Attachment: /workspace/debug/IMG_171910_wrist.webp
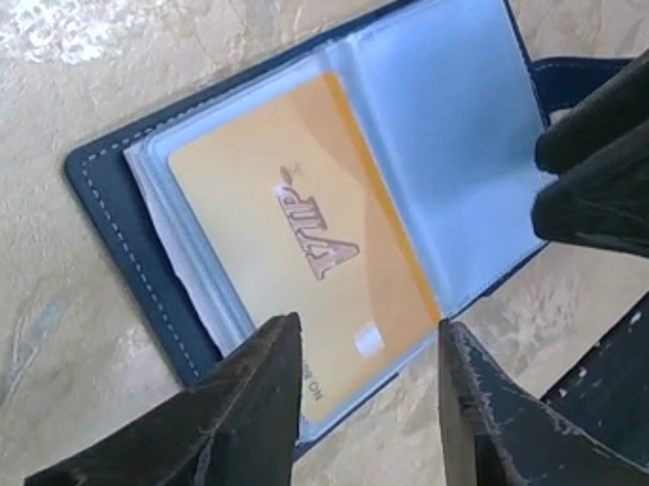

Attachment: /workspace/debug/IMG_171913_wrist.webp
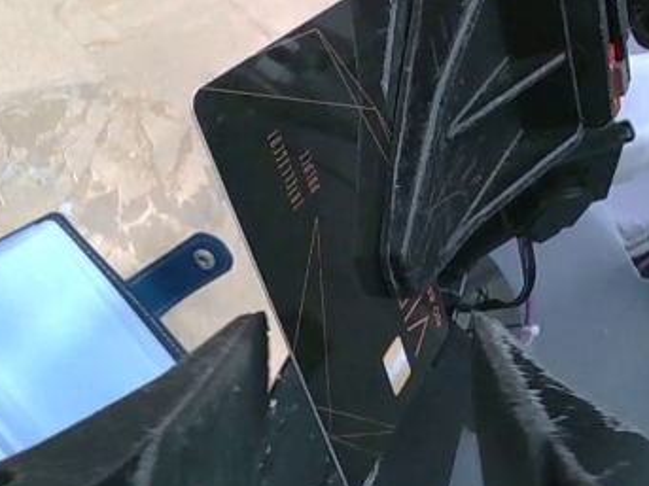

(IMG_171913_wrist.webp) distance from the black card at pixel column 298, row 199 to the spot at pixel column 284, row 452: 23.3 centimetres
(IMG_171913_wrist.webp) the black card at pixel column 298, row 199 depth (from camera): 13.0 centimetres
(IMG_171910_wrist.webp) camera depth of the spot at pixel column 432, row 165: 22.6 centimetres
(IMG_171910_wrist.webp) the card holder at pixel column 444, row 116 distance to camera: 22.7 centimetres
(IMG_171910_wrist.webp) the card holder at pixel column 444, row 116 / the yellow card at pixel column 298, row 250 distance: 6.6 centimetres
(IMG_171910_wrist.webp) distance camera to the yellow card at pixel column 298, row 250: 20.1 centimetres
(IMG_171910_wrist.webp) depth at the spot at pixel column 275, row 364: 11.9 centimetres
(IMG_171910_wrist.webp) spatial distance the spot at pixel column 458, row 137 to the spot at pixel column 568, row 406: 12.4 centimetres
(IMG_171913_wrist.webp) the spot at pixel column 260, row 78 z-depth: 12.1 centimetres
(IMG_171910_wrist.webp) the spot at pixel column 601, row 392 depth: 29.6 centimetres
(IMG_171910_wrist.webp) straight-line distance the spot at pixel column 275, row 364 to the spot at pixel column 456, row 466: 3.6 centimetres
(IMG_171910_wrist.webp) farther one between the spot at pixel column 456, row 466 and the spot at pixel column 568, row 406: the spot at pixel column 568, row 406
